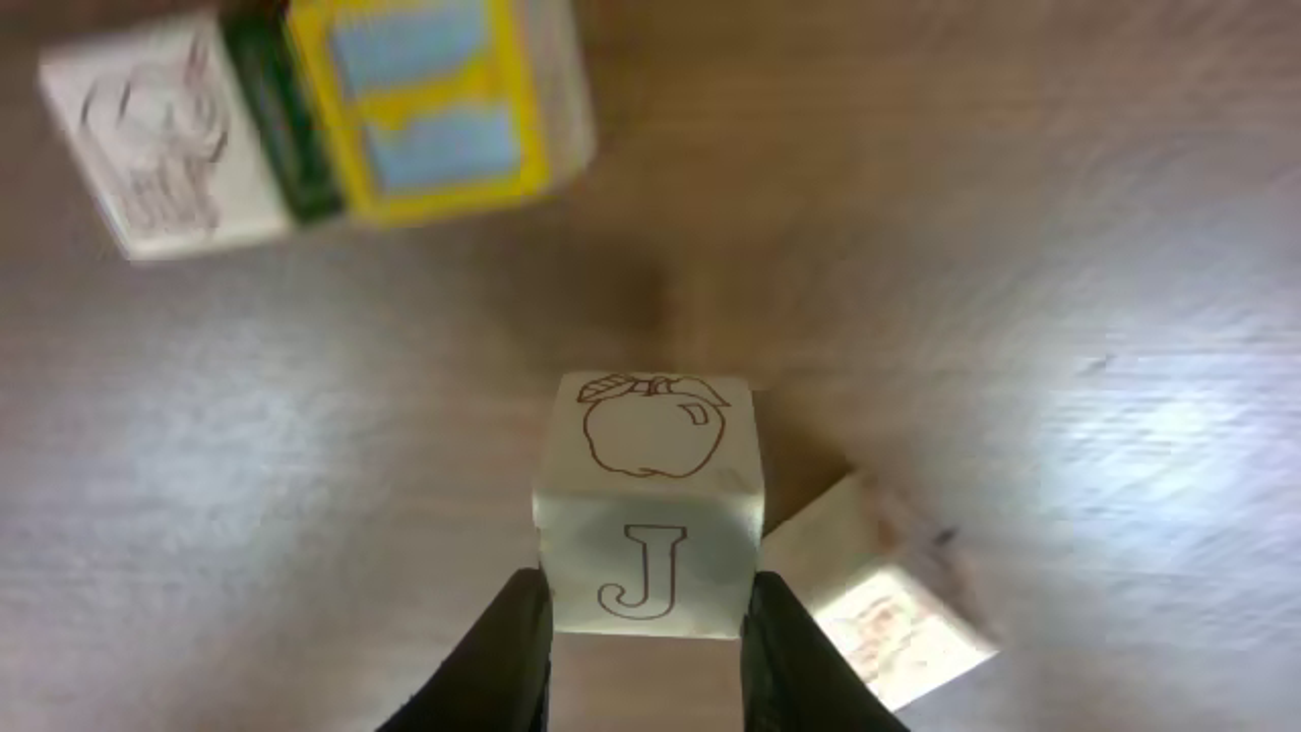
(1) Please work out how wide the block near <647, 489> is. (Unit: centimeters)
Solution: About 2.9 cm
